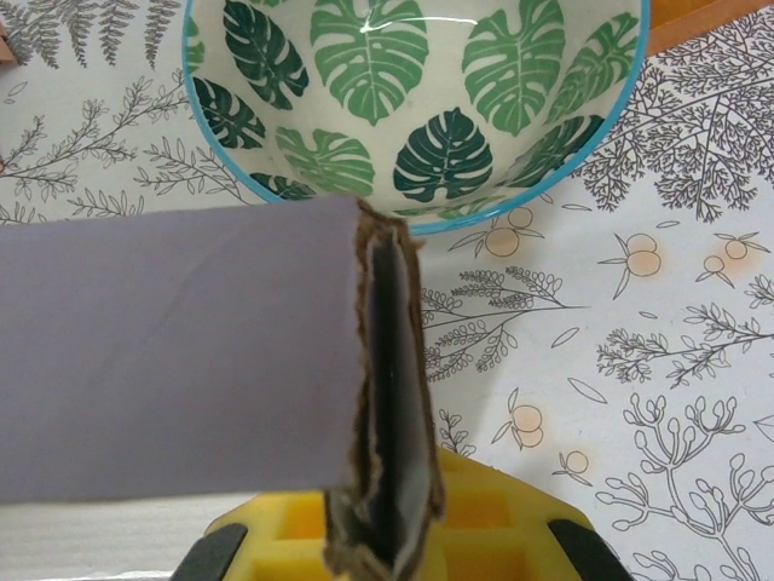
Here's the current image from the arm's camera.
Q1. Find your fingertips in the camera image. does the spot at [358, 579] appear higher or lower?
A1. lower

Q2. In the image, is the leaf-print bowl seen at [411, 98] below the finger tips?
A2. no

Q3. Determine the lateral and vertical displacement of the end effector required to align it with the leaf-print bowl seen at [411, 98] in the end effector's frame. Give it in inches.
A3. right by 0.3 in, up by 2.5 in

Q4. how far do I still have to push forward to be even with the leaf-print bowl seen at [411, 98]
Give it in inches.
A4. about 4.4 in

